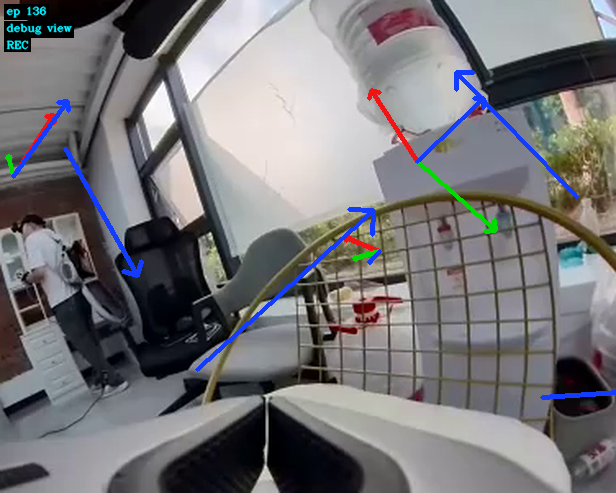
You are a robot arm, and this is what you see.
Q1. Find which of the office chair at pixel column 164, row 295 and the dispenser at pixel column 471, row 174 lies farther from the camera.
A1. the office chair

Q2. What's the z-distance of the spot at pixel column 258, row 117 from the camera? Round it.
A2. 1.4 m

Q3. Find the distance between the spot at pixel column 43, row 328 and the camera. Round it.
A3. 1.6 m

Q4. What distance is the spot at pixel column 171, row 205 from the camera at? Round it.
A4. 2.2 m

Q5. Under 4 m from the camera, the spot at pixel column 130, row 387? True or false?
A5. true

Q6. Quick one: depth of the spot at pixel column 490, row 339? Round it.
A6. 0.4 m

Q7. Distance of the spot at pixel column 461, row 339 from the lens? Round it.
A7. 0.4 m

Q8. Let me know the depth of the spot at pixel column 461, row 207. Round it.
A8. 0.4 m

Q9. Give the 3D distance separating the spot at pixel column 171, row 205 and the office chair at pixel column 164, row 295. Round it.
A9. 1.3 m

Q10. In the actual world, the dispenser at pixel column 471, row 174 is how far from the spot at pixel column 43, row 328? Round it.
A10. 3.3 m

